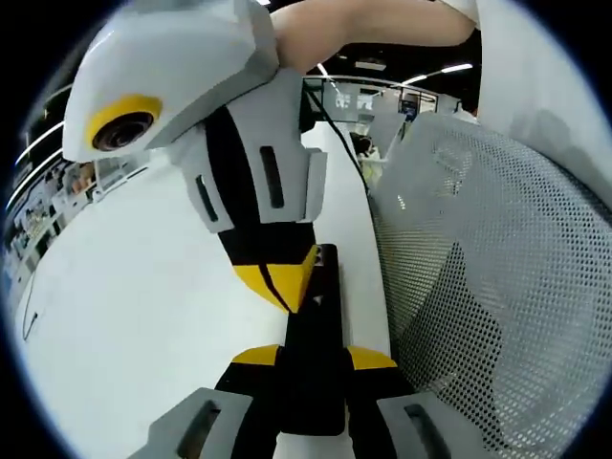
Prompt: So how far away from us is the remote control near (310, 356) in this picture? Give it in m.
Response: roughly 0.100 metres

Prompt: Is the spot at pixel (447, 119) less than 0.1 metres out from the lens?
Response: no

